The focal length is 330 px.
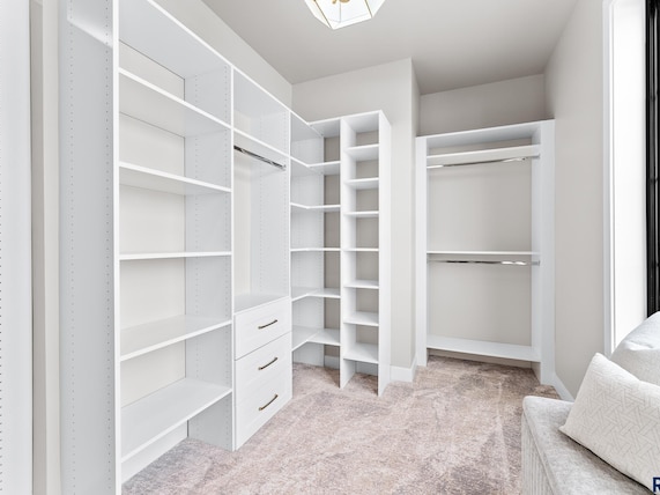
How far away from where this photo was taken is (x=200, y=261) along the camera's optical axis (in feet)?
6.43

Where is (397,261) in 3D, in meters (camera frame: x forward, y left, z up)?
(2.91, -0.60, -0.13)

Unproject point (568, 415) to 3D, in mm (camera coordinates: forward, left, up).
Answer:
(1167, -862, -608)

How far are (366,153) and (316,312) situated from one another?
5.18 feet

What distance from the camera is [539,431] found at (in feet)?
3.71

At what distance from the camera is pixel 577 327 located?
86.5 inches

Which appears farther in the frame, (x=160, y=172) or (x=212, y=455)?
(x=212, y=455)

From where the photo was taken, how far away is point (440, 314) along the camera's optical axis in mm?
3413

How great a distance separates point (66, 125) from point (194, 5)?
1.33 metres

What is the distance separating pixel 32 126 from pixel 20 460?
1296 millimetres

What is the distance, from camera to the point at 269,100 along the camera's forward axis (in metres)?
2.28

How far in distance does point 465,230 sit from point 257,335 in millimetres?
2317

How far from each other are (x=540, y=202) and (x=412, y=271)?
1225mm

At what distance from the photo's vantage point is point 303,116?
10.8 feet

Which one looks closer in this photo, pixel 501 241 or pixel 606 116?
pixel 606 116

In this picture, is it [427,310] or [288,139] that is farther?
[427,310]

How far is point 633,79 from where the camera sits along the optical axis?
66.2 inches

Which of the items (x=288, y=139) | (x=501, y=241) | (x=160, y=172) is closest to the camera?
(x=160, y=172)

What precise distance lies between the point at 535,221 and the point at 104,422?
3.27 m

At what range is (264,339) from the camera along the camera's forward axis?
215 centimetres

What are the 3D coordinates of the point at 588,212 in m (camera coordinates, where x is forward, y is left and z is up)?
(2.00, -1.61, 0.22)

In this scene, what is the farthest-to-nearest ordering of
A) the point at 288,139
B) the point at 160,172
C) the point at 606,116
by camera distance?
the point at 288,139, the point at 606,116, the point at 160,172

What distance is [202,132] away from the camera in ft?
6.32
